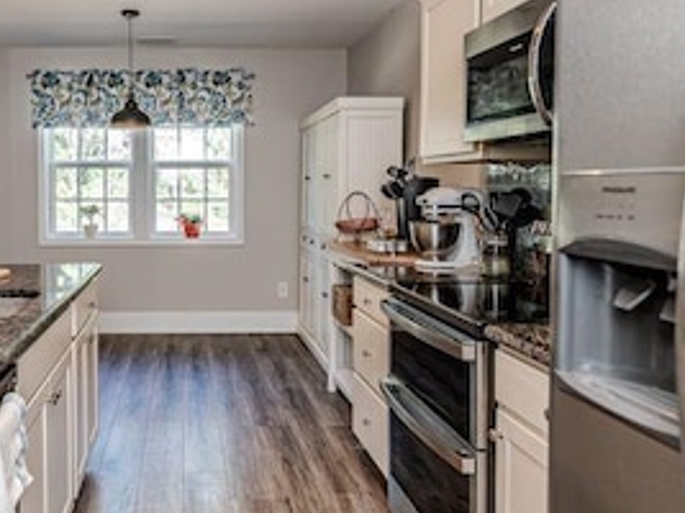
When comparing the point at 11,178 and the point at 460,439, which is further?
the point at 11,178

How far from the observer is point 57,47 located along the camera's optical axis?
5.34m

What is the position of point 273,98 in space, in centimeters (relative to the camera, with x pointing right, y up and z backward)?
(-64, 137, -590)

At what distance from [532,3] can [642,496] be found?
1509 mm

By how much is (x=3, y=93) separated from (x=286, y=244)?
9.08 ft

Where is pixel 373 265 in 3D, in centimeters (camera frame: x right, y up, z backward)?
(10, -3, -322)

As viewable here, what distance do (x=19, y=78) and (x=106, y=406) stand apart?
316 centimetres

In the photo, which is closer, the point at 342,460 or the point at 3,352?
the point at 3,352

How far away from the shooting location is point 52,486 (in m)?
2.04

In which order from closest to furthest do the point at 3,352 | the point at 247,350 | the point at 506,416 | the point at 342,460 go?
the point at 3,352 → the point at 506,416 → the point at 342,460 → the point at 247,350

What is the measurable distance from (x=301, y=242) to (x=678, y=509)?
4.91 metres

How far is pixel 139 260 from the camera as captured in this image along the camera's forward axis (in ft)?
19.0

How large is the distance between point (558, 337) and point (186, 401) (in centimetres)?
312

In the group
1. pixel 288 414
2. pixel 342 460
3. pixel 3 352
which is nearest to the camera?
pixel 3 352

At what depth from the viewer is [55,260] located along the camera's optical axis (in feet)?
18.4

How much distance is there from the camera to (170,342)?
5515 millimetres

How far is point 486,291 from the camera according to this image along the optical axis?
8.22 feet

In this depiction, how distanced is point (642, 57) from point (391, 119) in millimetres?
3483

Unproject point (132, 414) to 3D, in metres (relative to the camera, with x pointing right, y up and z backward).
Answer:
(-1.19, -0.87, -3.75)

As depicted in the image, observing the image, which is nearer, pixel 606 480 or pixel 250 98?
pixel 606 480

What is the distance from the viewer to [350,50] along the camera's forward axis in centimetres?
592

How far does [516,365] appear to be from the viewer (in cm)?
185

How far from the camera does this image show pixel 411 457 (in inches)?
98.9
